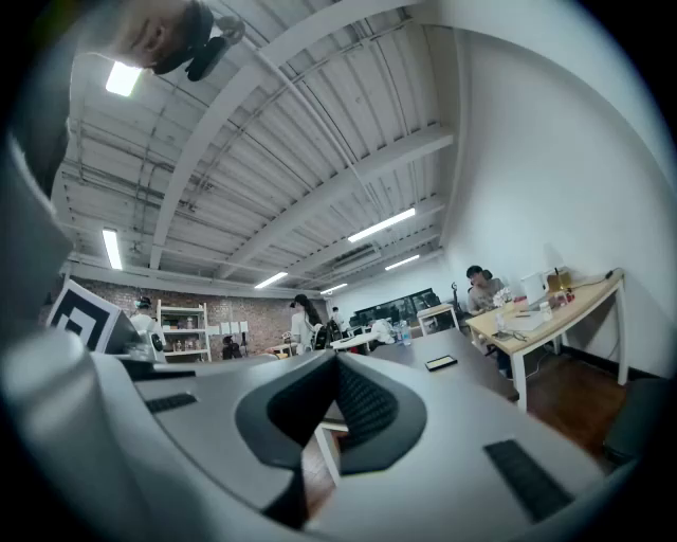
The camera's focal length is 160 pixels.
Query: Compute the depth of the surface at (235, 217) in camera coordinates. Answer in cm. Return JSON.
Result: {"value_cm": 238.9}
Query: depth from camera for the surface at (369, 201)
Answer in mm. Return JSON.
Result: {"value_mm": 2896}
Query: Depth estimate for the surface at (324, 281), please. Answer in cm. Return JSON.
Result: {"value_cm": 543.2}
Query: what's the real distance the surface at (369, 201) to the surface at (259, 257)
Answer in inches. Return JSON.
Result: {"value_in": 116.3}
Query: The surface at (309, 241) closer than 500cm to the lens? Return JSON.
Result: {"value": true}
